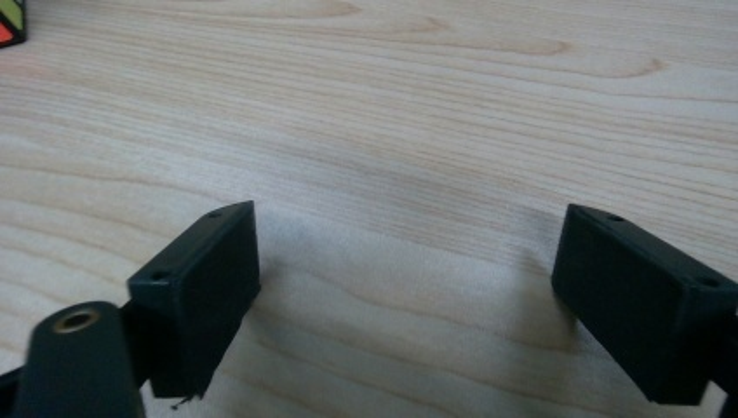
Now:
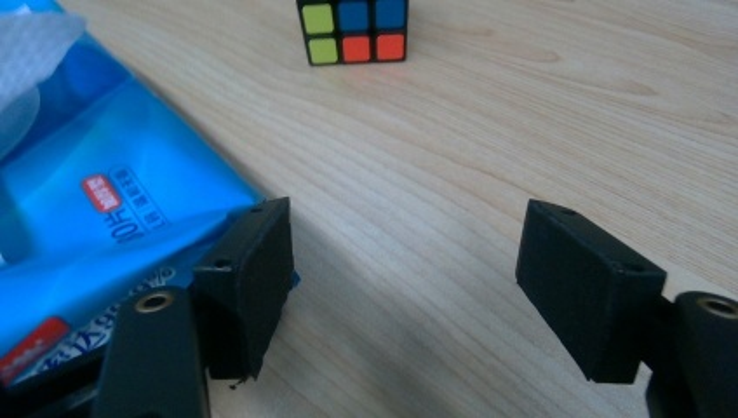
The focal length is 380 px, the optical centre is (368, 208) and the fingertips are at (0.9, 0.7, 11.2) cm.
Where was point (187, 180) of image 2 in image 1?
out of view
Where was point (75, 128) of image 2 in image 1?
out of view
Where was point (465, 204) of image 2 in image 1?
[100, 240]
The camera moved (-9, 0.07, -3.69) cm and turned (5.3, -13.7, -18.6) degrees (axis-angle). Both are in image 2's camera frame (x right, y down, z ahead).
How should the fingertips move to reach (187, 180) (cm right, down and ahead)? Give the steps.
In image 1: out of view, so can't triangulate
Depth ≈ 14.6 cm
Right of the camera = (x - centre x) · depth / focal length = (187 - 368) · 14.6 / 380 = -7.0 cm
Down from the camera = (y - centre y) · depth / focal length = (180 - 208) · 14.6 / 380 = -1.1 cm
Offset = (right, down, depth) - fingertips = (-7.0, -1.1, 14.6) - (0.9, 0.7, 11.2) = (-7.9, -1.8, 3.4) cm
Would the fingertips close on that exact spot? no
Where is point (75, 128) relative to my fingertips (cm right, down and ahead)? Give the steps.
In image 1: out of view, so can't triangulate
Depth ≈ 16.2 cm
Right of the camera = (x - centre x) · depth / focal length = (75 - 368) · 16.2 / 380 = -12.5 cm
Down from the camera = (y - centre y) · depth / focal length = (128 - 208) · 16.2 / 380 = -3.4 cm
Offset = (right, down, depth) - fingertips = (-12.5, -3.4, 16.2) - (0.9, 0.7, 11.2) = (-13.4, -4.1, 5.0) cm
Would the fingertips close on that exact spot? no
